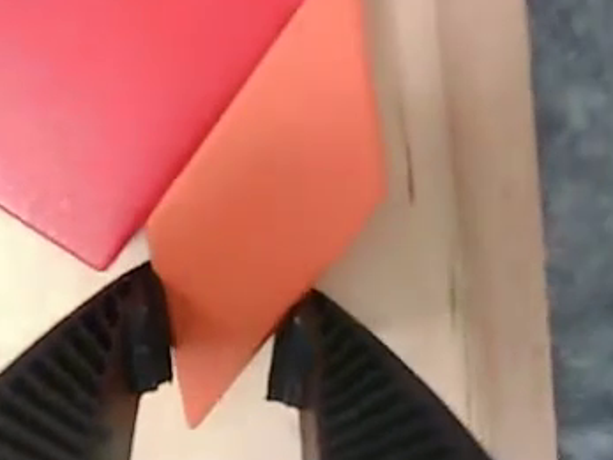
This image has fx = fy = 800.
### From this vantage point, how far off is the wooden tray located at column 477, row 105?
115 millimetres from the camera.

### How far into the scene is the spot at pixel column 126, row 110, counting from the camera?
It's roughly 114 millimetres from the lens.

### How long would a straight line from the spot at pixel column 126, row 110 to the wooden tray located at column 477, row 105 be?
My estimate is 50 millimetres.

